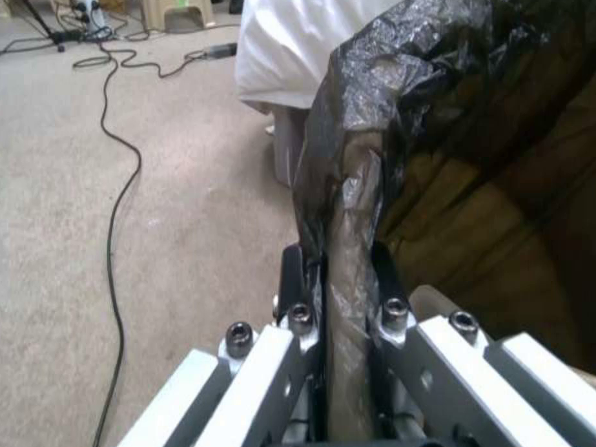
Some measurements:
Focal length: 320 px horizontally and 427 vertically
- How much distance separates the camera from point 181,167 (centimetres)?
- approximately 83.5 cm
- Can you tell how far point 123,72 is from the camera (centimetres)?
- approximately 128.2 cm
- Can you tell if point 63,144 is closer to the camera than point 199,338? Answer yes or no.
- no
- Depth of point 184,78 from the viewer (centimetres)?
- approximately 126.2 cm
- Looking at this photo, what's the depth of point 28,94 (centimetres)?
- approximately 110.7 cm
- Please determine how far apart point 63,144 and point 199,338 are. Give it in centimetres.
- approximately 71.0 cm
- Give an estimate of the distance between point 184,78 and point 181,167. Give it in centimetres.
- approximately 55.5 cm
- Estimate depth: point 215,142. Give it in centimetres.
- approximately 92.5 cm
